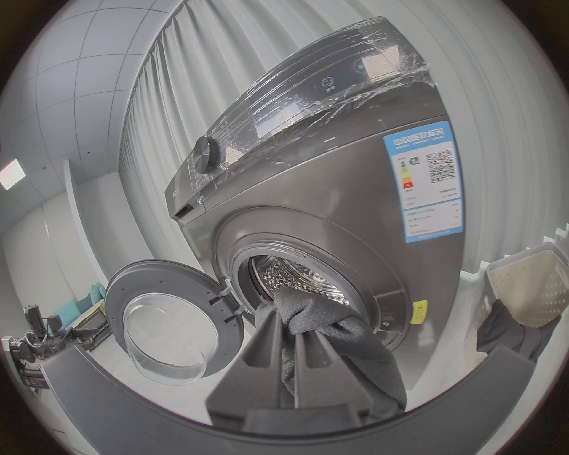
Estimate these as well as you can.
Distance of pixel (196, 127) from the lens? About 0.840 m.
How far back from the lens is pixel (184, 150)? About 0.971 m.
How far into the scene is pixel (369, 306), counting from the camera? About 0.211 m.
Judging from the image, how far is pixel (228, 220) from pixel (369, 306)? About 0.291 m.
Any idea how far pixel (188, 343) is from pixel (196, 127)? About 1.179 m.
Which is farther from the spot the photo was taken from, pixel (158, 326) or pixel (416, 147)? Pixel (158, 326).
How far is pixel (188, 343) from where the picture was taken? About 0.361 m.
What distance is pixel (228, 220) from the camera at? About 0.286 m.
